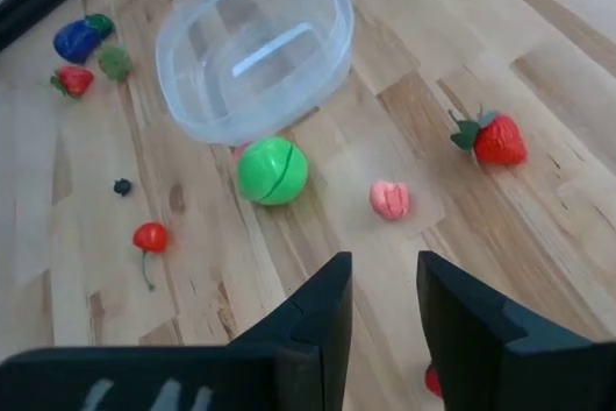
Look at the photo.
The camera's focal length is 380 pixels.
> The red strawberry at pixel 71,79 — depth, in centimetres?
Roughly 42.8cm.
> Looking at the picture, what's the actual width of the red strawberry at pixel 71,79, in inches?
Roughly 1.5in.
